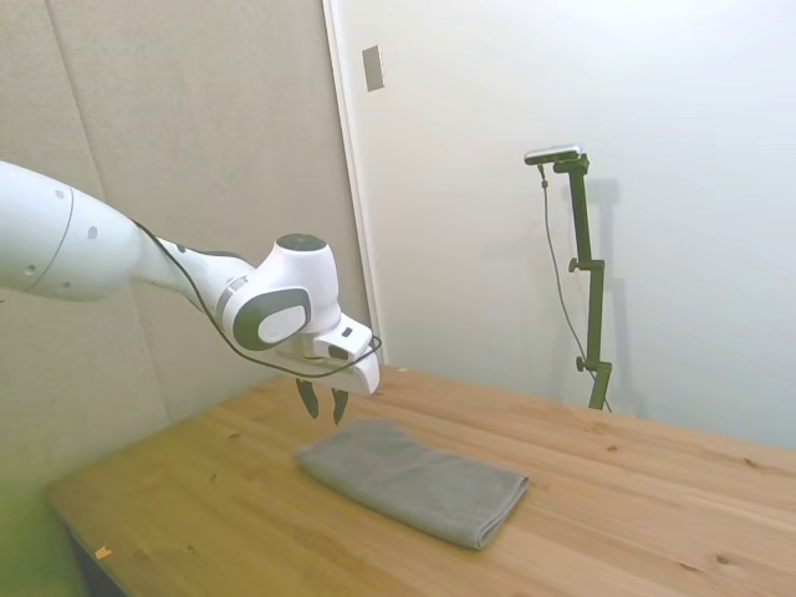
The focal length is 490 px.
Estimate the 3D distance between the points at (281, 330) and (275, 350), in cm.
16.7
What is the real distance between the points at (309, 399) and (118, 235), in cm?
45.3
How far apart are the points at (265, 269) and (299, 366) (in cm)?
21.1
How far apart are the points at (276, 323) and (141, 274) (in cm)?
17.4
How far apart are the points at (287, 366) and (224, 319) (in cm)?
19.7
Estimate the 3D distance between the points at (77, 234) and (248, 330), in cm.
22.6
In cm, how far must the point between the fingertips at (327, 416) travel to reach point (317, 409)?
2.1
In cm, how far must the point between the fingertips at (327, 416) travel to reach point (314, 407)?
3.3
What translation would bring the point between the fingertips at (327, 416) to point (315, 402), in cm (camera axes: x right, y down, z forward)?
-1.9, -2.8, -1.8
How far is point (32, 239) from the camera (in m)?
0.417
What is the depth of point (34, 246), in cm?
41.9
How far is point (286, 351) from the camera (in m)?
0.789
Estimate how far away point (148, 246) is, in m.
0.590
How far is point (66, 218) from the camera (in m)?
0.436
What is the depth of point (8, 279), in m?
0.427
